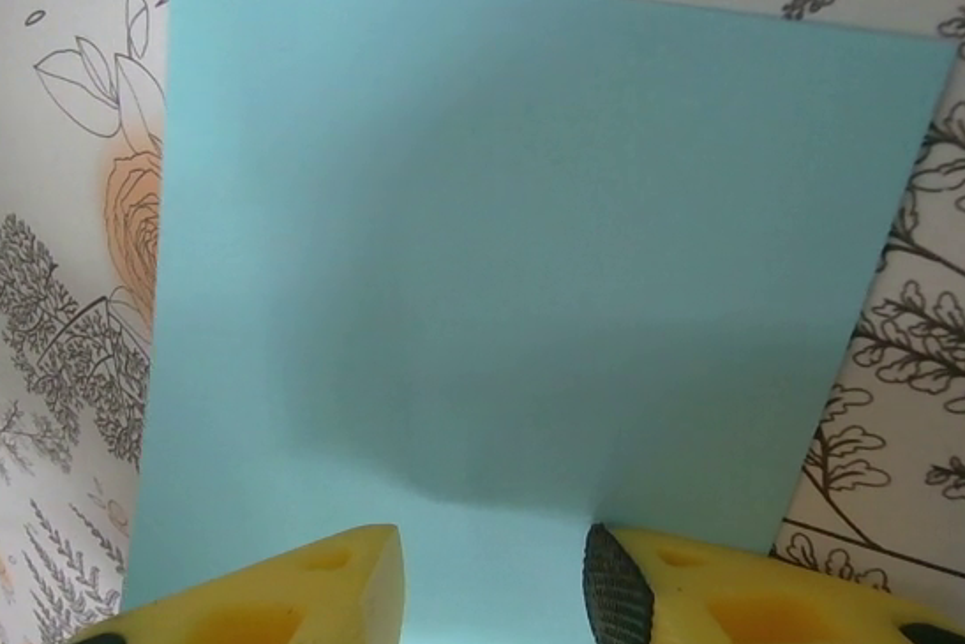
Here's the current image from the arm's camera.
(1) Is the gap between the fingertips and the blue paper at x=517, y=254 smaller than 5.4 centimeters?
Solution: Yes
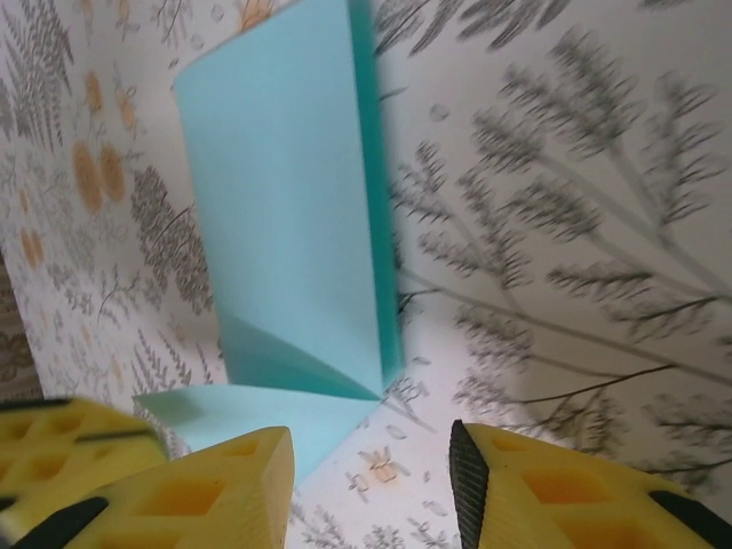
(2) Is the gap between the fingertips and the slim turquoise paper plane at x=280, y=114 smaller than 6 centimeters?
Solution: No
